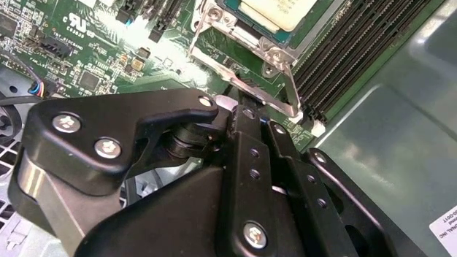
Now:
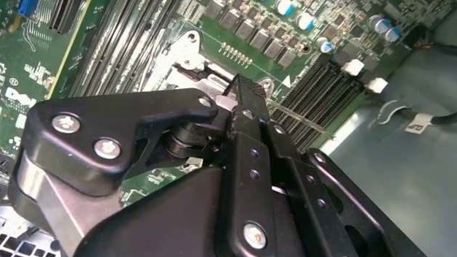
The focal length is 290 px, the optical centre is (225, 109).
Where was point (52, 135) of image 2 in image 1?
on the gripper
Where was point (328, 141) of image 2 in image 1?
[430, 20]
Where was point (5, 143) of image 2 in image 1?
[58, 22]
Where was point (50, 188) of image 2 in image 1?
on the gripper
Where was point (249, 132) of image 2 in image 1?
on the gripper
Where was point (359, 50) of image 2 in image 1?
out of view
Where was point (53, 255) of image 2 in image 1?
hidden
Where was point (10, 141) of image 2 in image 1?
[64, 19]
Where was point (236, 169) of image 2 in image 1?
on the gripper
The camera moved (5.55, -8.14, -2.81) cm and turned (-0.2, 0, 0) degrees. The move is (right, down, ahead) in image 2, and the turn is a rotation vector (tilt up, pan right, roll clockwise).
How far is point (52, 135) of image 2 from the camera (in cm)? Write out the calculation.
In image 1: it moves with the camera, so can't triangulate
Depth by eye ≈ 6.6 cm
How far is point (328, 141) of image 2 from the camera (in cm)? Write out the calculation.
In image 1: (430, 20)
Lens distortion: small
Corrected for the turn = (430, 20) rotated by (0.2, 0, 0) degrees = (430, 19)
Parallax in y = 19 - 141 = -122 px
Pixels from centre = 19 - 109 = -90 px
Depth = (focal length · move down - pixels from centre · move ahead) / parallax = (290 · (-8.14) - (-90) · (-2.81)) / (-122) = (-2360.6 - 252.9) / (-122) = -2613.5 / (-122) = 21.4 cm
